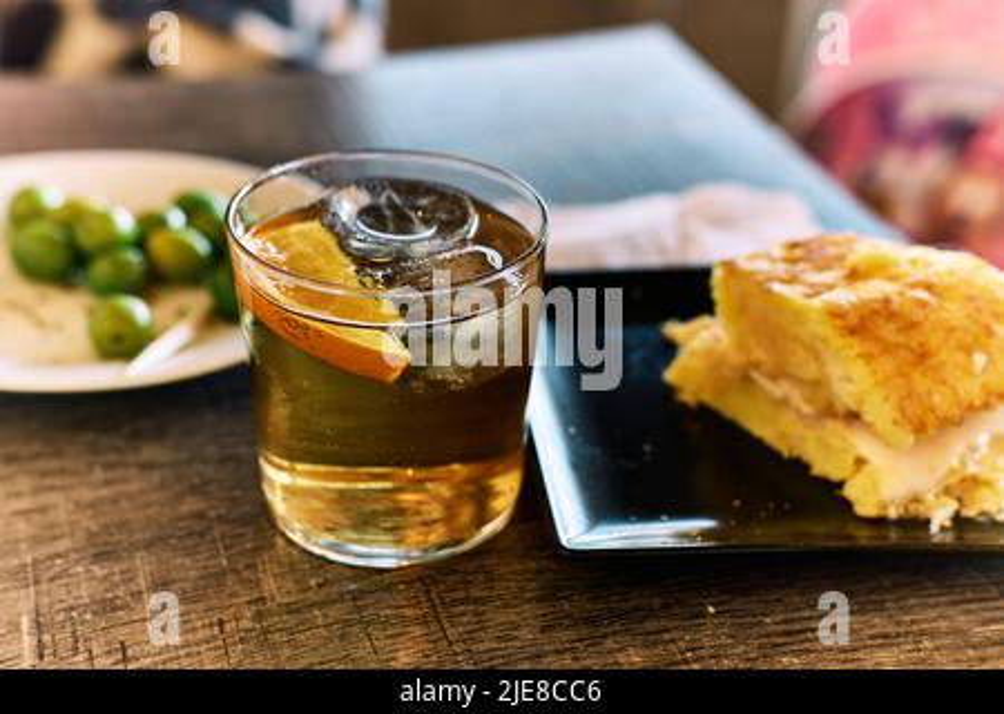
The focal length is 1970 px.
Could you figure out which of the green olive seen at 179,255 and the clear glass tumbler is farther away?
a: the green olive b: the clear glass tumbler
a
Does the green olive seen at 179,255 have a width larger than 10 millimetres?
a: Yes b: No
a
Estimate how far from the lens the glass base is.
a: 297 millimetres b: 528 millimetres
b
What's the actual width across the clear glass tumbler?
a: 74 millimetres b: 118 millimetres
a
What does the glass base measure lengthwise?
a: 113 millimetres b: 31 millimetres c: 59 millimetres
c
